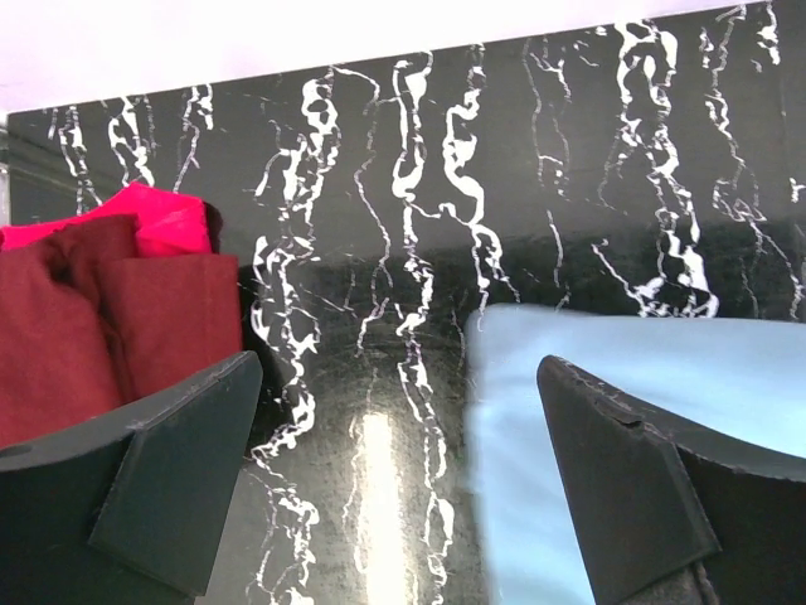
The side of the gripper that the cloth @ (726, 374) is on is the right.
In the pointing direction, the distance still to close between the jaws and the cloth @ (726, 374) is 90 millimeters.
